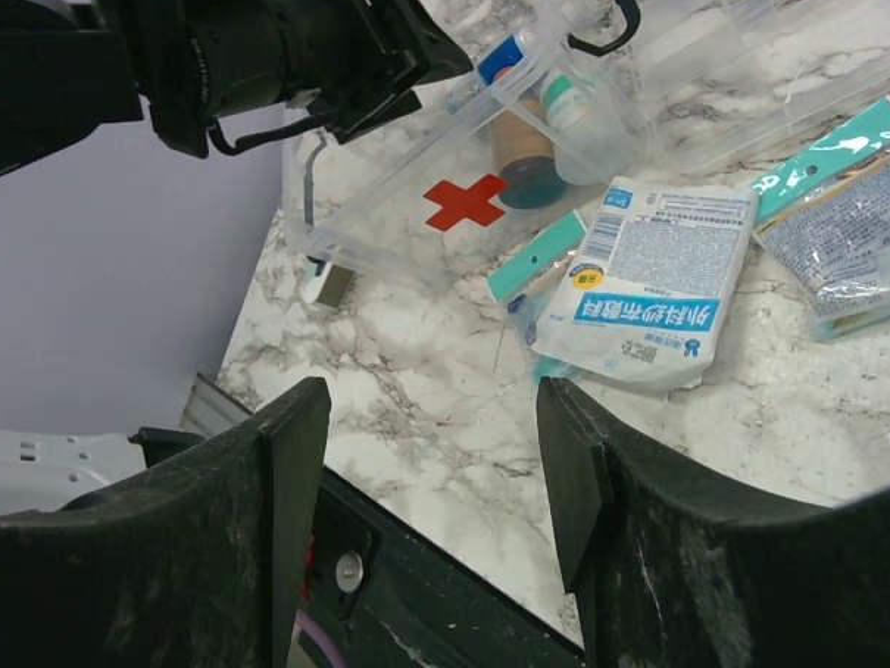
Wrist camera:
(1) Which direction, left or right, in the image should the red cross be carried to place it onto the teal pack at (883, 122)?
Solution: Right
(2) If the image were wrongly displayed as its mirror image, which way would one look from the red cross to find the teal pack, left or right?
Solution: Left
